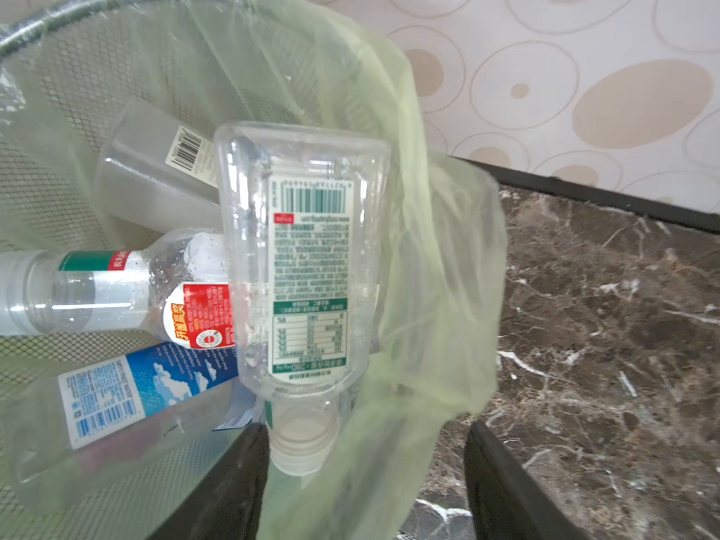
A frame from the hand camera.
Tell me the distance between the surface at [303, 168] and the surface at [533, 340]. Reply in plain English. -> The real-world distance between the surface at [303, 168] and the surface at [533, 340] is approximately 13.8 inches.
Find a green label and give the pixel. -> [307, 262]
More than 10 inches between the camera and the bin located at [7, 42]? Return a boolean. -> false
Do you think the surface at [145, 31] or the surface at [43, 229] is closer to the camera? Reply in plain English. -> Looking at the surface at [145, 31] and the surface at [43, 229], what sits nearer the lens is the surface at [145, 31].
